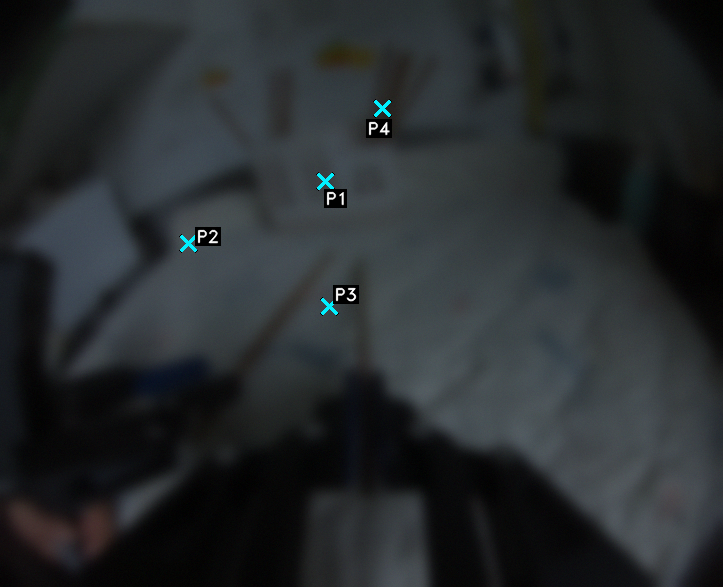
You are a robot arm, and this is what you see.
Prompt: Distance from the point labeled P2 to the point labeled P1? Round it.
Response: around 37 centimeters

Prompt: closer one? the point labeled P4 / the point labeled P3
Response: the point labeled P3

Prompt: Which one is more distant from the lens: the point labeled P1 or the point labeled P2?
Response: the point labeled P2

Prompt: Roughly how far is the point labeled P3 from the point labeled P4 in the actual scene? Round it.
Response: around 27 centimeters

